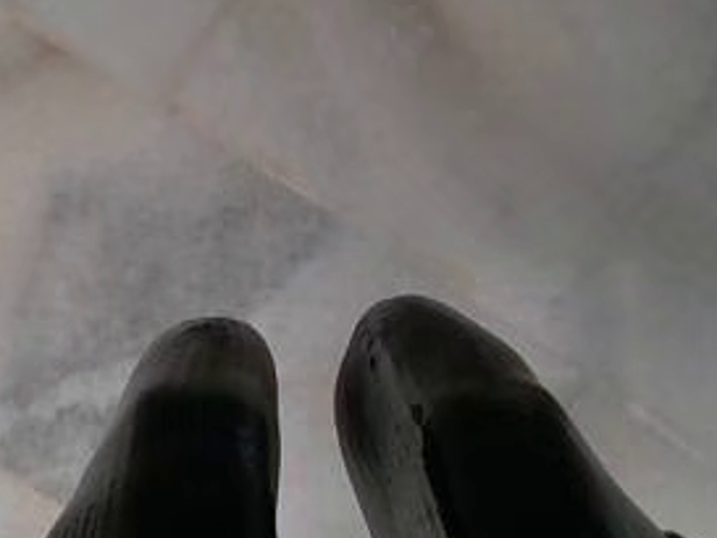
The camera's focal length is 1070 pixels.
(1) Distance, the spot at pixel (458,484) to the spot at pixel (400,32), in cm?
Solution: 64.6 cm.
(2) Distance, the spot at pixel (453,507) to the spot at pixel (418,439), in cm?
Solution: 0.8 cm.
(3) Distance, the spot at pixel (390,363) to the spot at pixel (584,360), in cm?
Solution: 60.7 cm.
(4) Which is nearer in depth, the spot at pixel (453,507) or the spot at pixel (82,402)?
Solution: The spot at pixel (453,507).
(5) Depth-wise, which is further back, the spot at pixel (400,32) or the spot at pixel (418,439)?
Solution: The spot at pixel (400,32).
